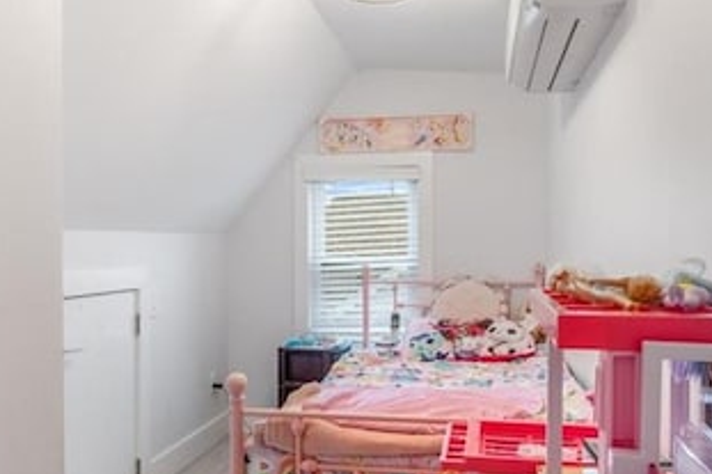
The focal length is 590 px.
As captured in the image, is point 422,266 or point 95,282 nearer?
point 95,282

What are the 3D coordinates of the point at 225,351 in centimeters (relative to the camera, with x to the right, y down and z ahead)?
(-90, 81, 410)

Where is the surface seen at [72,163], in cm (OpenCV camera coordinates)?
(-104, -26, 222)

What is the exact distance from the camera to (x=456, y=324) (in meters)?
3.35

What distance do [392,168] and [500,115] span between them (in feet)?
2.50

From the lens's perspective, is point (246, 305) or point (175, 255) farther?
point (246, 305)

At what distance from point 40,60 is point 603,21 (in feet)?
5.15

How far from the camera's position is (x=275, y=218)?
4.09 m

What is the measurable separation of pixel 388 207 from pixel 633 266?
2.38 m

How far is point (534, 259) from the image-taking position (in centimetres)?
373

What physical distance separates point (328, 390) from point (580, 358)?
1.04 meters

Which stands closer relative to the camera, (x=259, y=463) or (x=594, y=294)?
(x=594, y=294)

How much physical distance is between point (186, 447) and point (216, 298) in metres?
0.99

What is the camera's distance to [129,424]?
289cm

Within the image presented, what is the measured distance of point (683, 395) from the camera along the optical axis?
0.96 meters

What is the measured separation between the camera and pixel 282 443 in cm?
175

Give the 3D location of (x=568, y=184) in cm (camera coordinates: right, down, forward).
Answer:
(103, -25, 283)

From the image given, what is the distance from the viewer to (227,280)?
13.6ft

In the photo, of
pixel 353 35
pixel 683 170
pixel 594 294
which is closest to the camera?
pixel 594 294

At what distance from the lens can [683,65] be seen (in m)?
1.25

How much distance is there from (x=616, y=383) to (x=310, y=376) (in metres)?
3.12

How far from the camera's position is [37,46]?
54.5 inches

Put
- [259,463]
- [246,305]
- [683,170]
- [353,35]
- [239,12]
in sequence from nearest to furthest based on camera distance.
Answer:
[683,170] < [259,463] < [239,12] < [353,35] < [246,305]
